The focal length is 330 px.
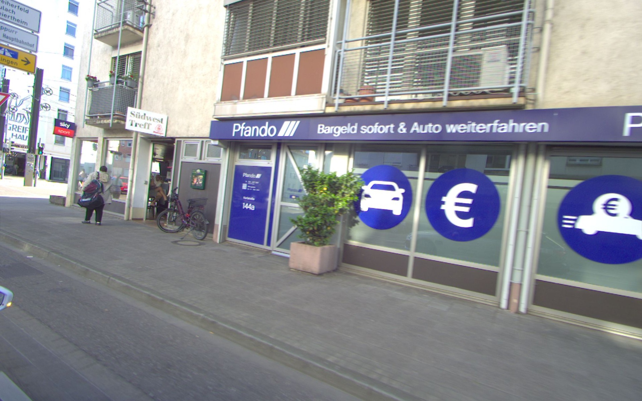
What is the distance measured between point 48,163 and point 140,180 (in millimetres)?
43734

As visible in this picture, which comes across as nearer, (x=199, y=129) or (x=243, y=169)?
(x=243, y=169)

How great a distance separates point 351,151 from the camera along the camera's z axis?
664 cm

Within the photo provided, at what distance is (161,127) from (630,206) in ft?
34.4

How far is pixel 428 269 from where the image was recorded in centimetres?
577

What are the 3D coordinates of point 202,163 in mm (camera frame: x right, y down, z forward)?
(-3233, -1191, 8913)

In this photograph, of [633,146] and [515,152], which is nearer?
[633,146]

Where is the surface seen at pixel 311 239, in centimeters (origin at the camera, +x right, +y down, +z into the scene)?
(-20, 54, 623)

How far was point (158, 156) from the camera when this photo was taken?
52.8 feet

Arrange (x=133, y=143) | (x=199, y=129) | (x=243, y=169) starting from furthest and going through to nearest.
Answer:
1. (x=133, y=143)
2. (x=199, y=129)
3. (x=243, y=169)

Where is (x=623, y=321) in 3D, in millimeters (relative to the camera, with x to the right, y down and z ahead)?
(4070, 1459, 4460)

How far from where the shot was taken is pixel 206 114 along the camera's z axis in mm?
8825

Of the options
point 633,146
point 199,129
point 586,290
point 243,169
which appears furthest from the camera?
point 199,129

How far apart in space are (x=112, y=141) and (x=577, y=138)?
13.2m

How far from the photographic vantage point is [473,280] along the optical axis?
5.39 m

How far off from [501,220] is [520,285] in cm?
100

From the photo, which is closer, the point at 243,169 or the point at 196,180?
the point at 243,169

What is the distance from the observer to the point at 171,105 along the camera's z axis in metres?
9.59

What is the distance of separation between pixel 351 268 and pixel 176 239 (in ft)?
15.1

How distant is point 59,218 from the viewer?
9.70 metres

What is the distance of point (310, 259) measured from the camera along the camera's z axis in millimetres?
5922

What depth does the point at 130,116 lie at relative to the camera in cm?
921

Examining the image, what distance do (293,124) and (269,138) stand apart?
650 millimetres
